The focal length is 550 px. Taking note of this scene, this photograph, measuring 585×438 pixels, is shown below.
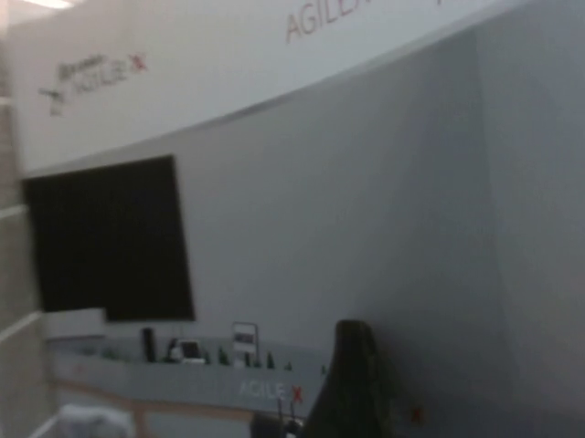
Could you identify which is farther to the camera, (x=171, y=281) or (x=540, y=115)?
(x=171, y=281)

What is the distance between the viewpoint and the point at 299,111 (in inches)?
4.34

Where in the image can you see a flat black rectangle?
(111, 241)

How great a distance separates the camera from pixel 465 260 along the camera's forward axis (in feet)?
0.328

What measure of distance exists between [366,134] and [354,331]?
0.038m

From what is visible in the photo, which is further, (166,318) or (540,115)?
(166,318)

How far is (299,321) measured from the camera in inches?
4.67

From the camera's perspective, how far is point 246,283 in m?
0.123

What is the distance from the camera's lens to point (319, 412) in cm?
7.8

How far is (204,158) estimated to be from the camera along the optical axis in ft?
0.403

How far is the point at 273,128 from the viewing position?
11.3 cm

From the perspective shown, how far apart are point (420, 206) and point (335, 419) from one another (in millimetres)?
44

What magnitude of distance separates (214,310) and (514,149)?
7.3 centimetres

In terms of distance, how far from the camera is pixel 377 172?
10.5 cm

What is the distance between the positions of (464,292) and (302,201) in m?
0.036

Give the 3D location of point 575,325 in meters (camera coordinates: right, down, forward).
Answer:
(0.049, 0.017, 0.094)

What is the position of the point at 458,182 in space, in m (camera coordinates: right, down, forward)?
(0.030, -0.008, 0.099)

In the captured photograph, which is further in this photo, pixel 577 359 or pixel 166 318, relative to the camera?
pixel 166 318
